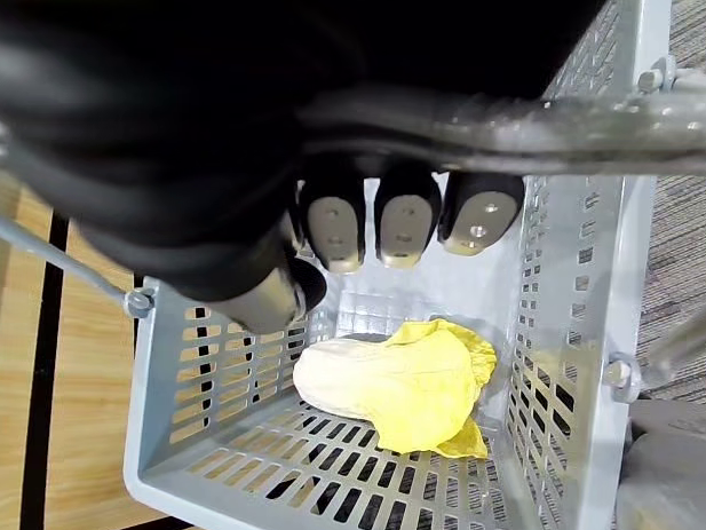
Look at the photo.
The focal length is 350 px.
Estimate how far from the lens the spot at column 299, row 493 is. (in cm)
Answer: Approx. 22.5 cm.
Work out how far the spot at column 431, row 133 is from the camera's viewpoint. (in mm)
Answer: Approx. 62 mm.
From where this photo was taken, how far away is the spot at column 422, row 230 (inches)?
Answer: Approx. 3.5 in.
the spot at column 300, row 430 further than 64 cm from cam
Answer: Nope.
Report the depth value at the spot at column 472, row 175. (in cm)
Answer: Approx. 7.6 cm.
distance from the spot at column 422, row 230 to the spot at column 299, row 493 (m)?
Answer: Approx. 0.219 m.
